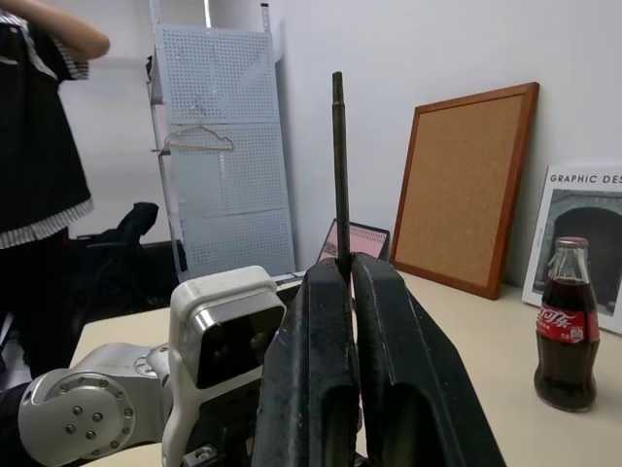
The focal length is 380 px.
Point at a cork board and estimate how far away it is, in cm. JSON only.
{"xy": [469, 141], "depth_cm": 74.1}
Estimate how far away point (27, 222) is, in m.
0.917
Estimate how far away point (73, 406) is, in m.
0.200
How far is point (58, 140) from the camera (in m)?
0.956
